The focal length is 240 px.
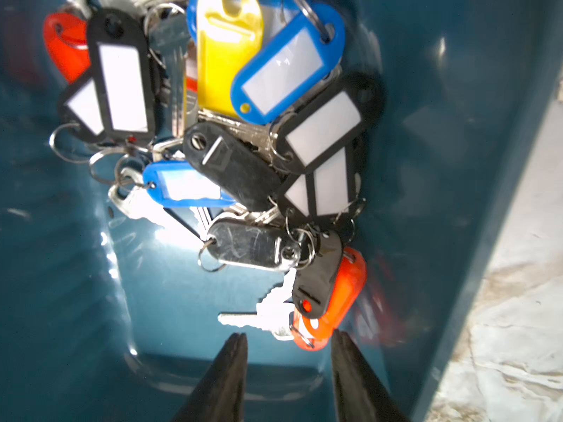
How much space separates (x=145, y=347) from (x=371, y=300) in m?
0.15

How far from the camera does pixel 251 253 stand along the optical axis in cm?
12.4

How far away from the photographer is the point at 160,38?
0.09m

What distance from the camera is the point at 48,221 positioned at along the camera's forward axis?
11.0cm

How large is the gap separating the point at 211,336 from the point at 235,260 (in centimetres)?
6.3

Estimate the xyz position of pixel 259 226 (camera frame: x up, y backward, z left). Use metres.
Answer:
(-0.007, -0.120, 0.011)

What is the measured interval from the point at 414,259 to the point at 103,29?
0.453 ft

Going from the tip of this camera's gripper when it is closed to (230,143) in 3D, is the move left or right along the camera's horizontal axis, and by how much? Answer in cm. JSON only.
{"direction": "left", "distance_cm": 2.6}

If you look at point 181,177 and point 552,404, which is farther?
point 552,404

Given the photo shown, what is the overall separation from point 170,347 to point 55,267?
0.268 feet

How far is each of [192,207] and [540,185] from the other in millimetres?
175

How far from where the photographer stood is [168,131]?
110mm

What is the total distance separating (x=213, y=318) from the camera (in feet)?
0.49

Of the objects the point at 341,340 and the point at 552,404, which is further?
the point at 552,404

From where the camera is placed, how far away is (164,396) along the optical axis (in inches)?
6.32

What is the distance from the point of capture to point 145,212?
4.88 inches

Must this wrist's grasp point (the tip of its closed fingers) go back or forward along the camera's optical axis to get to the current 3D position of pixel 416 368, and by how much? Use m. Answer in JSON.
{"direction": "back", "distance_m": 0.021}

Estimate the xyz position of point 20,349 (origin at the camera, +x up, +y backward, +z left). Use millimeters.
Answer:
(-54, -104, 110)

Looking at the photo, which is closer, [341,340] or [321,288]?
[341,340]

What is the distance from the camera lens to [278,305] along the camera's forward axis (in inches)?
5.58

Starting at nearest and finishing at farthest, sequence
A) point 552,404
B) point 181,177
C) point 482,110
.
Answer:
point 482,110 → point 181,177 → point 552,404

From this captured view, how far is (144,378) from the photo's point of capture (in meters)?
0.16

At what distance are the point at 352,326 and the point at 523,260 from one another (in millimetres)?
103

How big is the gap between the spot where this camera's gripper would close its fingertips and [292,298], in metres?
0.04

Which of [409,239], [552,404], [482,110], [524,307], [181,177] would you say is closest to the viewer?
[482,110]

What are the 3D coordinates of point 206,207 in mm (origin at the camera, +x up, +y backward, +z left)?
(2, -122, 38)

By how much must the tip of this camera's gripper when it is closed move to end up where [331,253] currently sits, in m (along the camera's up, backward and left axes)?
(0.031, -0.021, -0.021)
